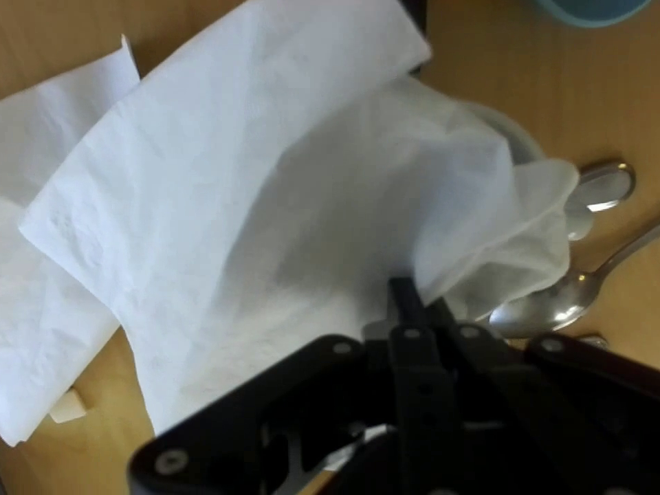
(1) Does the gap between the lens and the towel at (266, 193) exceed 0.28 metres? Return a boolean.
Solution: false
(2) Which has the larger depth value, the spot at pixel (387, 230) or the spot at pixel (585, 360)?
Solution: the spot at pixel (387, 230)
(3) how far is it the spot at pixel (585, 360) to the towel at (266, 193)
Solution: approximately 0.096 metres
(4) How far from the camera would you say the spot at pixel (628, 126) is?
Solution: approximately 0.268 metres
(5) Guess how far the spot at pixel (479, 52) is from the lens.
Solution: approximately 0.243 metres
